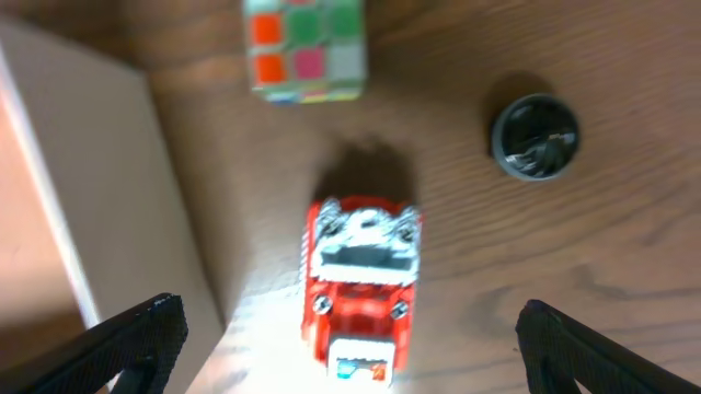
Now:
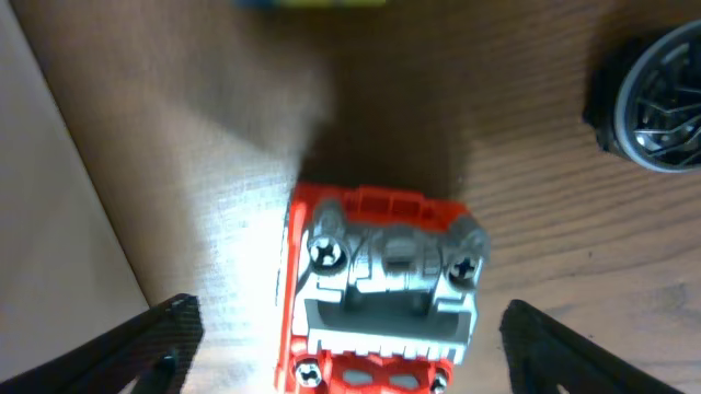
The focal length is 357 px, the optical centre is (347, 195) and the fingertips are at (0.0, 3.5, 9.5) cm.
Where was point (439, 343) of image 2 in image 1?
[393, 275]
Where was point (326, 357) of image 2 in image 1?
[331, 289]
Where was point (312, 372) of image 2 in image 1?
[323, 303]
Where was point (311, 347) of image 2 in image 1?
[322, 285]
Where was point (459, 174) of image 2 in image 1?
[414, 194]
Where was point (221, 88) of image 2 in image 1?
[265, 150]
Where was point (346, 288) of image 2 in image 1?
[339, 247]
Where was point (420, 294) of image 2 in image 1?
[383, 251]
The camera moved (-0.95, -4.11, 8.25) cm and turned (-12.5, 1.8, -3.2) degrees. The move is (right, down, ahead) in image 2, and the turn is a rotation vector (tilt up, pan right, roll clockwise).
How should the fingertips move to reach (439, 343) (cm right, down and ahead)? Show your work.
Match in image 1: (393, 275)
Lens distortion: small
Corrected for the turn = (393, 275) rotated by (12.5, -1.8, 3.2) degrees = (378, 198)
Parallax in y = 198 - 343 = -145 px
Pixels from centre = 198 - 195 = 3 px
Depth = (focal length * move down - pixels from centre * move ahead) / parallax = (357 * (-4.11) - 3 * 8.25) / (-145) = (-1467.27 - 24.75) / (-145) = -1492.02 / (-145) = 10.3 cm
Right of the camera = (x - centre x) * depth / focal length = (439 - 347) * 10.3 / 357 = 2.7 cm
Down from the camera = (y - centre y) * depth / focal length = (343 - 195) * 10.3 / 357 = 4.3 cm
From the fingertips = (right, down, depth) - fingertips = (2.7, 4.3, 10.3) - (0.0, 3.5, 9.5) = (2.7, 0.8, 0.8) cm
Between the fingers? maybe
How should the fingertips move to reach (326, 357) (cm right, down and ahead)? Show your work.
Match in image 1: (331, 289)
Lens distortion: small
Corrected for the turn = (331, 289) rotated by (12.5, -1.8, 3.2) degrees = (317, 208)
Parallax in y = 208 - 357 = -149 px
Pixels from centre = 208 - 195 = 13 px
Depth = (focal length * move down - pixels from centre * move ahead) / parallax = (357 * (-4.11) - 13 * 8.25) / (-149) = (-1467.27 - 107.25) / (-149) = -1574.52 / (-149) = 10.6 cm
Right of the camera = (x - centre x) * depth / focal length = (326 - 347) * 10.6 / 357 = -0.6 cm
Down from the camera = (y - centre y) * depth / focal length = (357 - 195) * 10.6 / 357 = 4.8 cm
From the fingertips = (right, down, depth) - fingertips = (-0.6, 4.8, 10.6) - (0.0, 3.5, 9.5) = (-0.6, 1.3, 1.1) cm
Between the fingers? maybe
